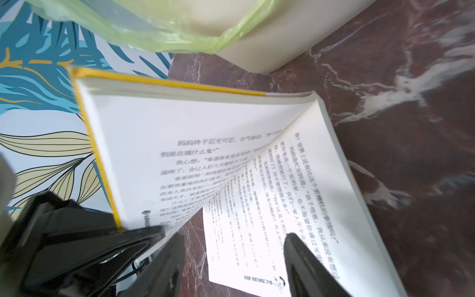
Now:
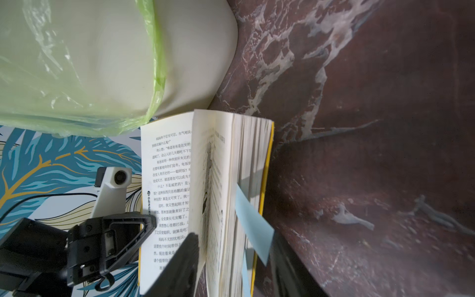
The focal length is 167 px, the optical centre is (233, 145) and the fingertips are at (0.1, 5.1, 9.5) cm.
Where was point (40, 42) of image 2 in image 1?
out of view
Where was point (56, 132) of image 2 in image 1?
[42, 4]
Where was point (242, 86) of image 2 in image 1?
[387, 51]
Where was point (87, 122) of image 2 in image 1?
[101, 6]
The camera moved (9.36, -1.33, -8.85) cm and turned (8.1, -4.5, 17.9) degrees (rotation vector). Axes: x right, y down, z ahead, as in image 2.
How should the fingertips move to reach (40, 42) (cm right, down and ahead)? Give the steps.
Match in image 1: out of view, so can't triangulate
Estimated depth ~ 12.9 cm
Right of the camera ~ -15.0 cm
Down from the camera ~ -7.4 cm
From the fingertips = (right, down, depth) - fingertips = (-15.0, -7.4, 12.9) - (0.1, 5.1, 9.5) = (-15.1, -12.5, 3.4) cm
Is that point where the fingertips would close? no
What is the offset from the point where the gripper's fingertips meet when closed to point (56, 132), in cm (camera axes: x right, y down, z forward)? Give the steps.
Match in image 1: (42, 4)
Lens distortion: small, but non-square pixels can throw off triangulation
Estimated depth ~ 20.5 cm
Right of the camera = (x - centre x) * depth / focal length = (56 - 233) * 20.5 / 167 = -21.7 cm
Down from the camera = (y - centre y) * depth / focal length = (132 - 145) * 20.5 / 167 = -1.6 cm
From the fingertips = (right, down, depth) - fingertips = (-21.7, -1.6, 20.5) - (0.1, 5.1, 9.5) = (-21.8, -6.7, 11.0) cm
Is that point where the fingertips would close? no
